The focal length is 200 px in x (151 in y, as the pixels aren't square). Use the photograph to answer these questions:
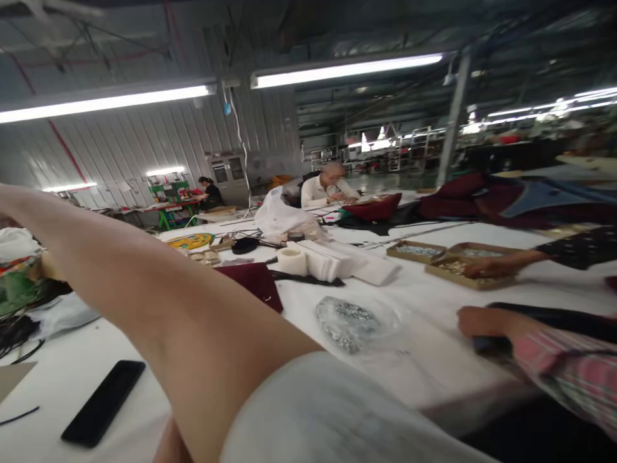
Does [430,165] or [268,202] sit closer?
[268,202]

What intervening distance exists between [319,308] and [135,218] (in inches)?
206.88

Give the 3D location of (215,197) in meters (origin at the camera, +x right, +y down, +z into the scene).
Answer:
(-1.818, -0.948, 3.762)

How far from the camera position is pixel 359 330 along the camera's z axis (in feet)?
1.821

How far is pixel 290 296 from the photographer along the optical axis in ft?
2.236

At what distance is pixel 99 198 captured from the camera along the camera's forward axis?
3.434 m

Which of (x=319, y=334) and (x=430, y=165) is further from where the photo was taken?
(x=430, y=165)

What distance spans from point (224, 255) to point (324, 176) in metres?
1.301

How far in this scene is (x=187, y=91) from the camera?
92.2 cm

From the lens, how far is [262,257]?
985 millimetres

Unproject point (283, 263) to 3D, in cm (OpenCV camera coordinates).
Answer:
(-9.6, 16.7, 80.9)

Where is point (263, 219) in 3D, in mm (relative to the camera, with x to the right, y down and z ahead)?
(-200, -75, 918)

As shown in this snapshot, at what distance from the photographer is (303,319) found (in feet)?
1.912

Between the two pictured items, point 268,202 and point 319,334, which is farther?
point 268,202

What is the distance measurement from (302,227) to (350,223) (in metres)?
0.450

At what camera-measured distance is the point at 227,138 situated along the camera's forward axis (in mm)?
3960

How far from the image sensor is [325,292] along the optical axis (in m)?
0.713

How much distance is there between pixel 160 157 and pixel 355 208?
175.39 inches

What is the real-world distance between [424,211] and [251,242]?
104.5 cm

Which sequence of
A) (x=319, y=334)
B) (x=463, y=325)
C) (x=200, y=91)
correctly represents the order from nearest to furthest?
(x=319, y=334), (x=463, y=325), (x=200, y=91)

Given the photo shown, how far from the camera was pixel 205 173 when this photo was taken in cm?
393.6

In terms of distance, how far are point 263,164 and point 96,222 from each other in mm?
4887

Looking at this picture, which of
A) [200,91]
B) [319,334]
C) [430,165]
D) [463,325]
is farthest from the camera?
[430,165]
